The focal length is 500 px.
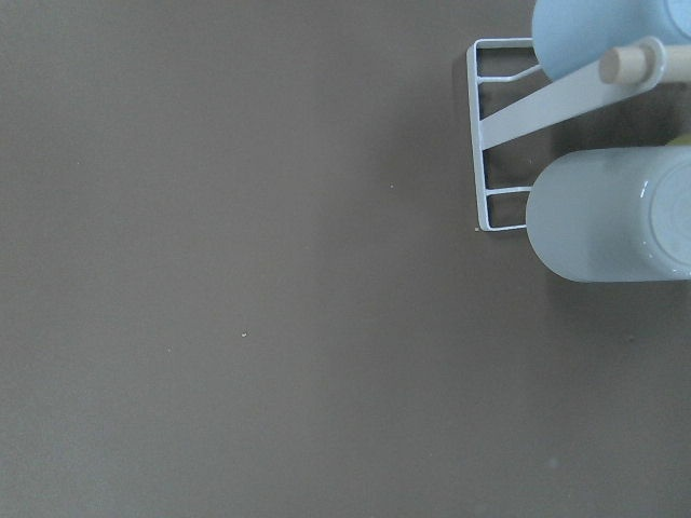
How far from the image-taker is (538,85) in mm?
365

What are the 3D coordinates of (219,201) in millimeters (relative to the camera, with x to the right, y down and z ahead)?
(-86, -41, 340)

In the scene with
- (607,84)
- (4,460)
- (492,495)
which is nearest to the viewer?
(607,84)

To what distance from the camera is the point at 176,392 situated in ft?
1.129

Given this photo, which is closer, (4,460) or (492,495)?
(4,460)

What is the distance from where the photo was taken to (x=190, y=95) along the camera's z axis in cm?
33.3

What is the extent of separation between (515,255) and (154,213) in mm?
255

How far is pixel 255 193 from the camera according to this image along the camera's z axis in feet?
1.124

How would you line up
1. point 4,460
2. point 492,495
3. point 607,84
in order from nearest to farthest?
1. point 607,84
2. point 4,460
3. point 492,495

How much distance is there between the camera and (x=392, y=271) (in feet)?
1.174

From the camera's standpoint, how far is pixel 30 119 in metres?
0.322

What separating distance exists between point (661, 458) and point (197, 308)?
37.4cm

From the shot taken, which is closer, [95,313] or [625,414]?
[95,313]

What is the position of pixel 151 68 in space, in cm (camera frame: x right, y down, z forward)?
(-12.8, -12.7, 32.9)

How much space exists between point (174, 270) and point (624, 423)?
0.355 metres

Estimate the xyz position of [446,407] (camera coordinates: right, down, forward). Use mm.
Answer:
(74, 107, 369)

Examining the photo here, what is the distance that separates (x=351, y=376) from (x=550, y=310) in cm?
15.6

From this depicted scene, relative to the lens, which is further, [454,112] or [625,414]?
[625,414]

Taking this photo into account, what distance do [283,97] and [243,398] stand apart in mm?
209

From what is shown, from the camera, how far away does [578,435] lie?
383 mm

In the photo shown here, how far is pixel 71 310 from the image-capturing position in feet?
1.091

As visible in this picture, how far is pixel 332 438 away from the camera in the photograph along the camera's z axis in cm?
35.9

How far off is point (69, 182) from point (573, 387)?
0.386 m
